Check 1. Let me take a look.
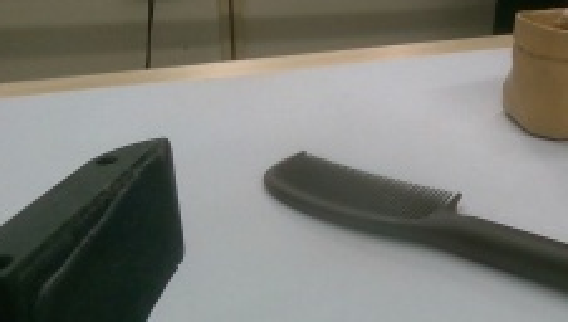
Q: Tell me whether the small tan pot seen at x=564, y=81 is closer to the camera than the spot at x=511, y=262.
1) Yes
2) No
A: 2) No
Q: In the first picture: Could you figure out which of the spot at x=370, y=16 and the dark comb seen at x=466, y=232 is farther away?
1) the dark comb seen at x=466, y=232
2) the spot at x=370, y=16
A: 2) the spot at x=370, y=16
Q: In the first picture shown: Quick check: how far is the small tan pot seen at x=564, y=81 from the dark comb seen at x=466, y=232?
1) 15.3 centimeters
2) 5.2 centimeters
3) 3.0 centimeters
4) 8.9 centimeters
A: 1) 15.3 centimeters
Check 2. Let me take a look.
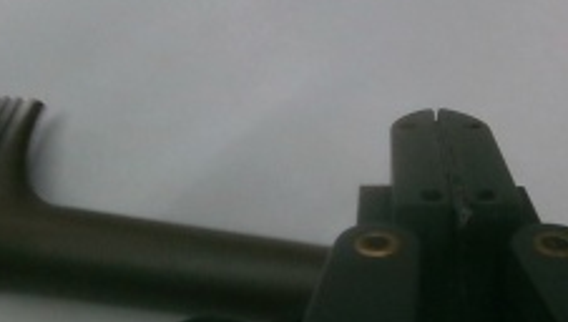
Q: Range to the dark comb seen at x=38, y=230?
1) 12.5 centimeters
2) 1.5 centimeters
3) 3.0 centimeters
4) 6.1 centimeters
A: 1) 12.5 centimeters
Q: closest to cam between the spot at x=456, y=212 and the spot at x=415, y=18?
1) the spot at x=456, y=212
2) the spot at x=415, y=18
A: 1) the spot at x=456, y=212
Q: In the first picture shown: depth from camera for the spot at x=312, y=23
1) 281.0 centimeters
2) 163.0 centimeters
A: 2) 163.0 centimeters
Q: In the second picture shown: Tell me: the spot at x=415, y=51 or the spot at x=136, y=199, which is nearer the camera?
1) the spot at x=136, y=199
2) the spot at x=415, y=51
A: 1) the spot at x=136, y=199
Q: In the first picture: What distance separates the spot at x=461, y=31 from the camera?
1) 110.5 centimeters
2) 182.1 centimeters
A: 2) 182.1 centimeters
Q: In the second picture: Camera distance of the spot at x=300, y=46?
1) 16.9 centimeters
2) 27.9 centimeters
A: 1) 16.9 centimeters
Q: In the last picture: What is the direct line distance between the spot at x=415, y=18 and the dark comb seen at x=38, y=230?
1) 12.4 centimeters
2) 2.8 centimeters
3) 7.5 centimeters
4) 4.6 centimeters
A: 1) 12.4 centimeters
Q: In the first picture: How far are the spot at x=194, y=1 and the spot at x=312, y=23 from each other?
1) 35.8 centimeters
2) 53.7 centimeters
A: 1) 35.8 centimeters
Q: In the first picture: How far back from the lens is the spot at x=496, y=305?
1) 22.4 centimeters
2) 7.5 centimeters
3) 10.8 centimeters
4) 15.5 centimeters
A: 1) 22.4 centimeters
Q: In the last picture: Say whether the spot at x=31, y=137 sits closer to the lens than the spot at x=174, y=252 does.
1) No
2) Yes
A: 1) No
